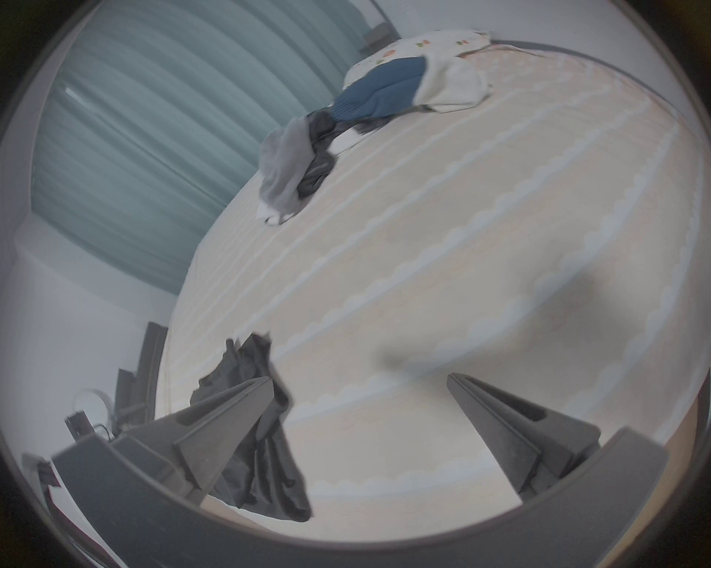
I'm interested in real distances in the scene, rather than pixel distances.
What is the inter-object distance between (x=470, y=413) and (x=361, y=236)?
0.19m

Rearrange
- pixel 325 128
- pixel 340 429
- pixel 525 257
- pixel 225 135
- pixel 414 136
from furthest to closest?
pixel 225 135, pixel 325 128, pixel 414 136, pixel 340 429, pixel 525 257

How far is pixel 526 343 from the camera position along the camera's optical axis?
3.71 inches

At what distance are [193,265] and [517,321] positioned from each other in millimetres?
1450

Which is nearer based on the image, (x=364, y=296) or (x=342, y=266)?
(x=364, y=296)

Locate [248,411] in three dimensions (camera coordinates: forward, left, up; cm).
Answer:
(6.7, 4.6, -5.5)

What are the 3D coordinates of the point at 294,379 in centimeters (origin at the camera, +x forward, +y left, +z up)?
(18.6, 6.6, -10.2)

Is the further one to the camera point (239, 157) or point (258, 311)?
point (239, 157)

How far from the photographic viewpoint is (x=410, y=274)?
163 millimetres

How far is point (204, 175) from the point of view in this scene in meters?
1.11

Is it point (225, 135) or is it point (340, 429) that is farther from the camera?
point (225, 135)

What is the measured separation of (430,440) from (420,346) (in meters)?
0.07

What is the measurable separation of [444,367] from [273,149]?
0.44m

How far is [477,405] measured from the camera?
0.199 feet

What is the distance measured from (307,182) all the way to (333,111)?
17.7 centimetres

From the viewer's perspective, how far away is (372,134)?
32.5cm

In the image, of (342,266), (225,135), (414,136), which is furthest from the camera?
(225,135)

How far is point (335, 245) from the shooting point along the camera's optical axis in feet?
0.77

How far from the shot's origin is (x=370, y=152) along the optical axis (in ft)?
0.96

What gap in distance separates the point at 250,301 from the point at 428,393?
0.30m

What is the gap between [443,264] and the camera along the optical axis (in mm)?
149

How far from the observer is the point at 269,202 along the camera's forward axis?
318 millimetres

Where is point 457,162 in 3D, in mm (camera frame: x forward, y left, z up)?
(180, -116, 140)
